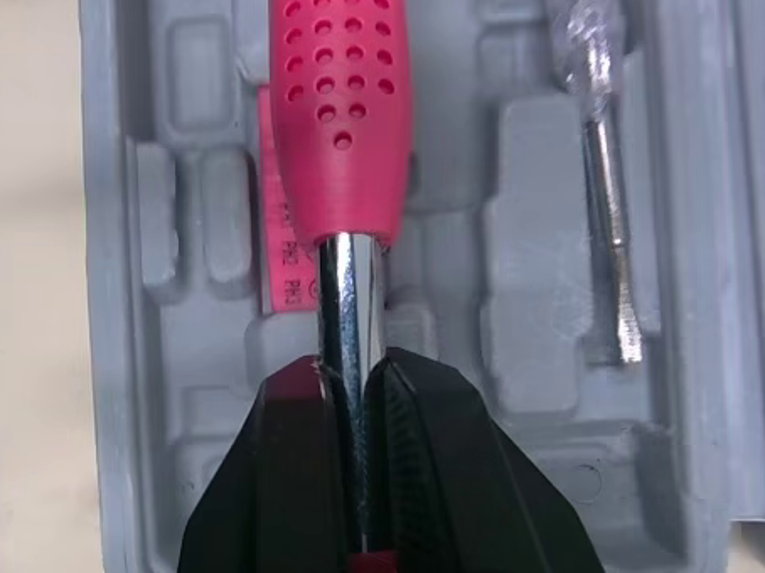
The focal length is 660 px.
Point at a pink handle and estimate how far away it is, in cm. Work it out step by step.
Position in the image: (341, 64)
Endpoints: (271, 76), (407, 73)
Size in pixels = √((407 − 271)² + (76 − 73)²) = 136 px
True size ≈ 2.2 cm
Depth = focal length × true size / size in pixels = 660 × 2.2 / 136 = 10.7 cm
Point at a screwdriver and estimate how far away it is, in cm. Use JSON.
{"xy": [583, 7], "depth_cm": 13.5}
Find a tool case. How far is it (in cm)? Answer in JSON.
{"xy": [671, 449], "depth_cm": 13.3}
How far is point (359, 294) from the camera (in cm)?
9.6
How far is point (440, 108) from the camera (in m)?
0.145
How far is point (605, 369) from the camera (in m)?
0.138
